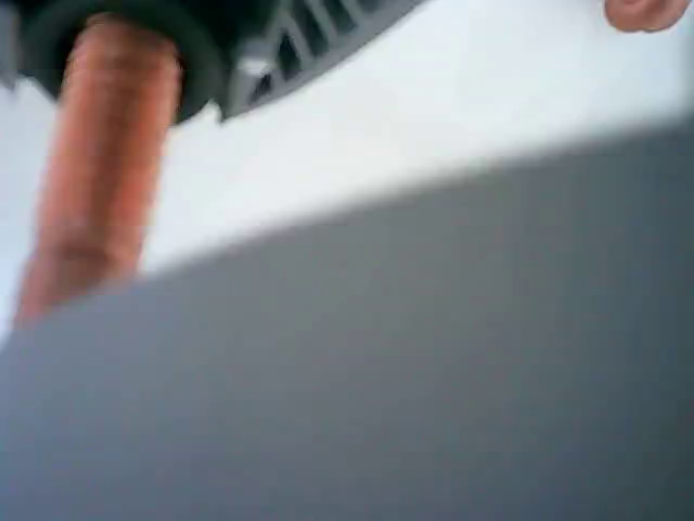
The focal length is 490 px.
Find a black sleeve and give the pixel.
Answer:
[196,60]

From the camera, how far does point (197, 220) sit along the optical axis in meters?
0.335

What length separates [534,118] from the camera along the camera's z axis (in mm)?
310

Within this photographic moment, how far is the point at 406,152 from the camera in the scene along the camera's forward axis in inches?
12.48
